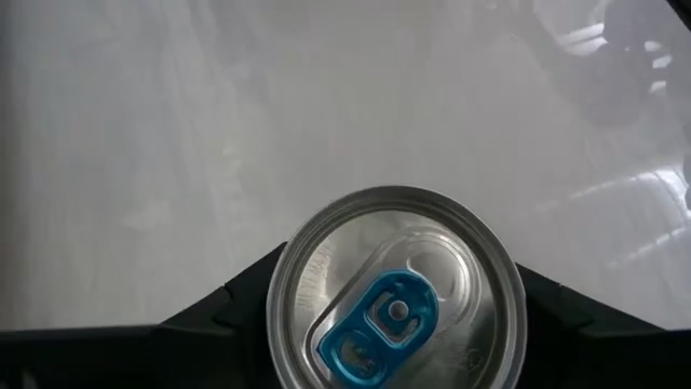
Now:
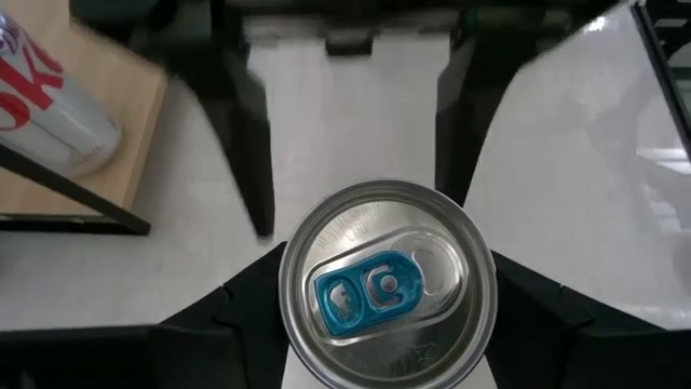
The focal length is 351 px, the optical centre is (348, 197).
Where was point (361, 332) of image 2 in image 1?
moved
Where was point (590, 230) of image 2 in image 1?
[595, 145]
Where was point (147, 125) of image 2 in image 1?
out of view
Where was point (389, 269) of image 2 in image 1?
moved
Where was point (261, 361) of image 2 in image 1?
on the gripper
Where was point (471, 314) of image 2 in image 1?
on the gripper
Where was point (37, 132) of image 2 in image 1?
out of view
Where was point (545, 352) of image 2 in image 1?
on the gripper
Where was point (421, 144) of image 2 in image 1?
[357, 97]
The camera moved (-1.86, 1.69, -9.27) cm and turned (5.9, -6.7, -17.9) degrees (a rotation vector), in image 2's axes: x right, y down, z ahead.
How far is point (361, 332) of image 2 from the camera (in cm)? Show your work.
Match in image 1: it moved, so can't triangulate
Depth by eye ≈ 7.7 cm
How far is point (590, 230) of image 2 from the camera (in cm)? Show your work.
Match in image 1: (595, 145)
Lens distortion: small
Corrected for the turn = (595, 145) rotated by (-5.9, 6.7, 17.9) degrees = (661, 270)
Disparity in x = 661 − 590 = 71 px
Pixels from centre = 661 − 348 = 313 px
Depth = (focal length × move right − pixels from centre × move ahead) / disparity = (351 × (-1.86) − 313 × (-9.27)) / 71 = (-652.86 − (-2901.51)) / 71 = 2248.65 / 71 = 31.7 cm
